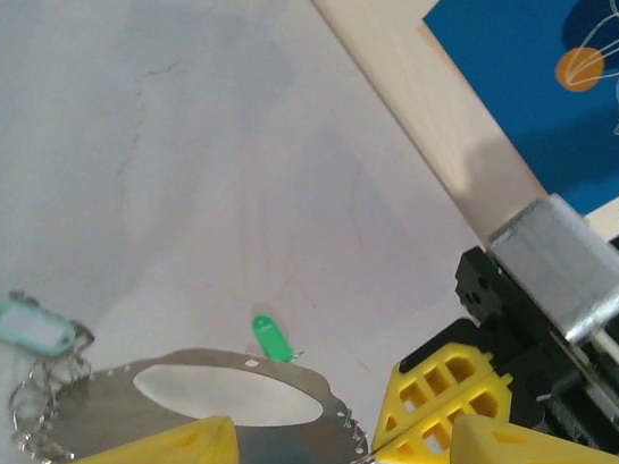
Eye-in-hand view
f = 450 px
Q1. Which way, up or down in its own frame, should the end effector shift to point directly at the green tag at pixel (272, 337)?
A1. down

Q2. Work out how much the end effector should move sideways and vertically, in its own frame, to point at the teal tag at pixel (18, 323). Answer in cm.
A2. left 18.6 cm, down 6.6 cm

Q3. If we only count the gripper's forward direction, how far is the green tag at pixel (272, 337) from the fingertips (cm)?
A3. 23.9 cm

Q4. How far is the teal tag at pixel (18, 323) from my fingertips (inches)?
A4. 9.7 in

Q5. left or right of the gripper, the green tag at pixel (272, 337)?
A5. left

